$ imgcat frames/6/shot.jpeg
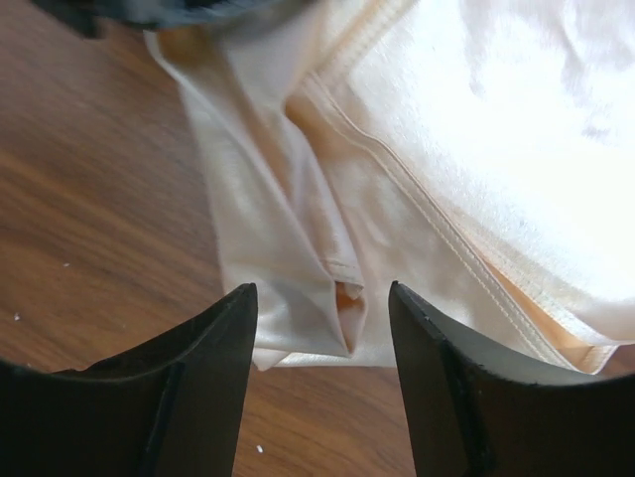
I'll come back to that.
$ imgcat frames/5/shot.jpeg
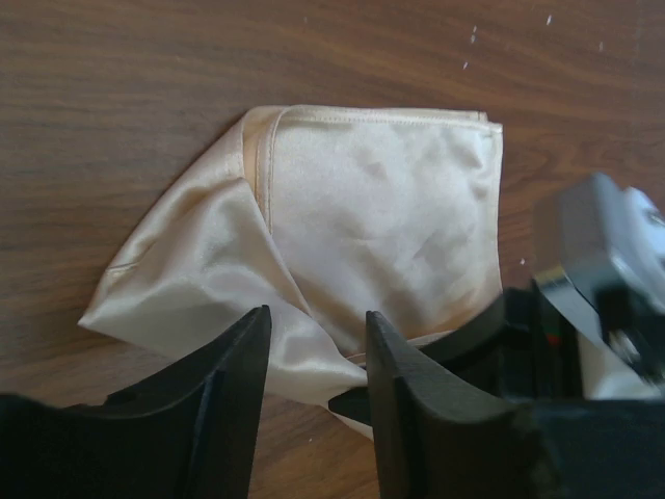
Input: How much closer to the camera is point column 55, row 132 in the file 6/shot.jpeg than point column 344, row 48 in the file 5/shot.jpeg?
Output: 2.0 inches
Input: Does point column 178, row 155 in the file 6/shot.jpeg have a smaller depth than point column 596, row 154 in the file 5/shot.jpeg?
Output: yes
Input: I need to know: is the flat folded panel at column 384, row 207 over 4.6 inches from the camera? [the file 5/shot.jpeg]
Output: yes
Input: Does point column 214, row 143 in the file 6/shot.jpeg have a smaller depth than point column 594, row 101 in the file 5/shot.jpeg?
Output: yes
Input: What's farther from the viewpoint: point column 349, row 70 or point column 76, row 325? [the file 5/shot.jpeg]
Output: point column 349, row 70
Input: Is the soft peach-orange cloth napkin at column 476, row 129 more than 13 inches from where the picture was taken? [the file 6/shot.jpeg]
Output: no
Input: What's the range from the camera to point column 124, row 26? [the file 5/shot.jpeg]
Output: 6.5 inches
